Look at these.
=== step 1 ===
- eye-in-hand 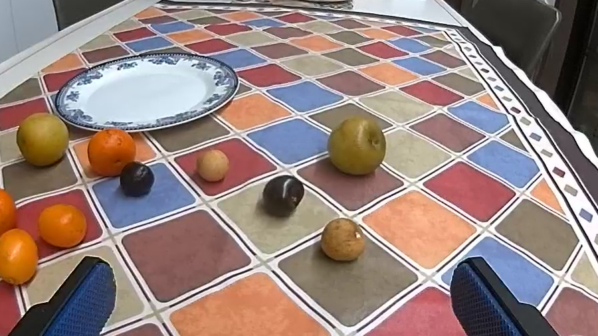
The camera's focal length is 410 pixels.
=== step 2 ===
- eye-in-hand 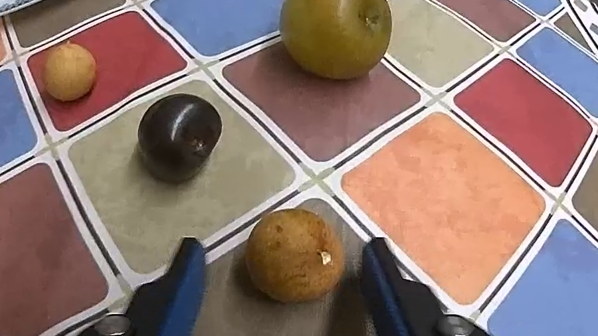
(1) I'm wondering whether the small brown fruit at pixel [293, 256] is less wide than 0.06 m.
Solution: yes
